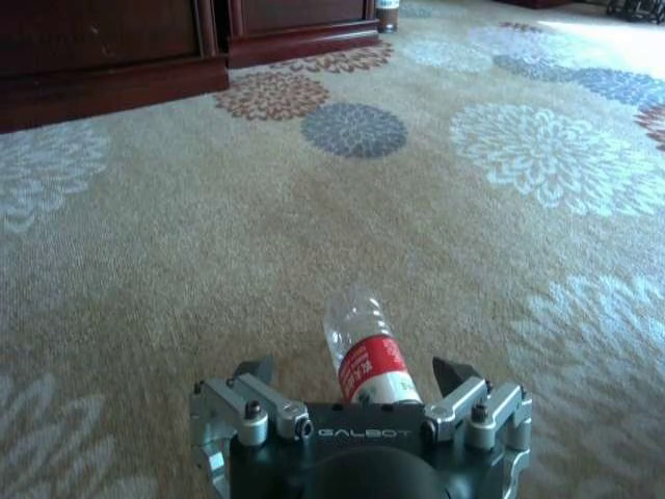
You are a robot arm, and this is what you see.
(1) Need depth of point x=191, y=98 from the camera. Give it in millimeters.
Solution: Point x=191, y=98 has a depth from the camera of 849 mm.
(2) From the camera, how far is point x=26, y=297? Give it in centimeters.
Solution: Point x=26, y=297 is at a depth of 40.3 cm.
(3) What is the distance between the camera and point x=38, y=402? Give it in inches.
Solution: From the viewpoint of this photo, point x=38, y=402 is 12.6 in away.
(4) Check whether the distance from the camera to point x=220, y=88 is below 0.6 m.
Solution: no
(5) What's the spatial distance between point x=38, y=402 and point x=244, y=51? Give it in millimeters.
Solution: Measured point to point, point x=38, y=402 and point x=244, y=51 are 888 mm apart.
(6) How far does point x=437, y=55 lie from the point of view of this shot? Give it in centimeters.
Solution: The distance from the camera to point x=437, y=55 is 123.1 cm.
